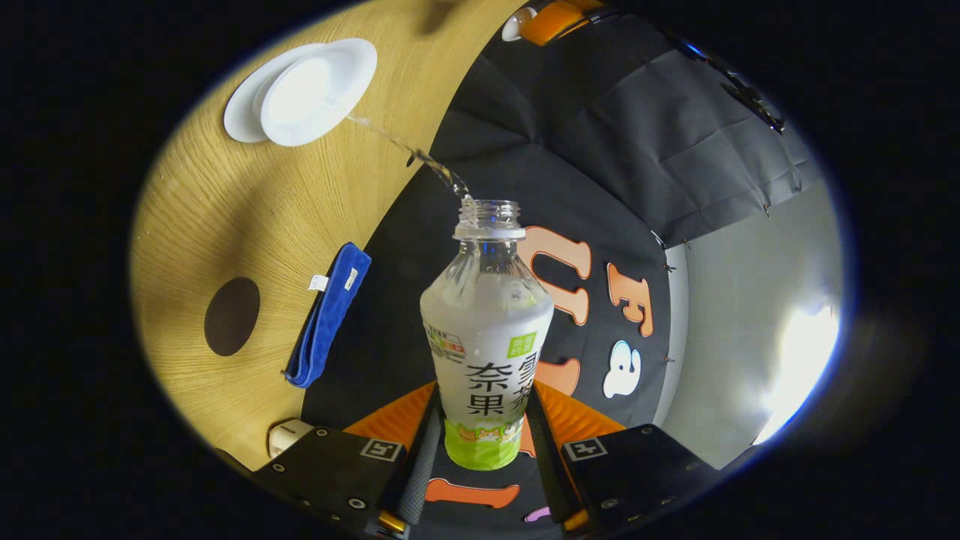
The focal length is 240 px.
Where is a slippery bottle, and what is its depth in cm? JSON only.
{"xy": [487, 338], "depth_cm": 8.2}
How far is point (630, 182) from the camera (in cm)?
89.8
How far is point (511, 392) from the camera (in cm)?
9.6
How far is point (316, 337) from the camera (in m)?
0.35
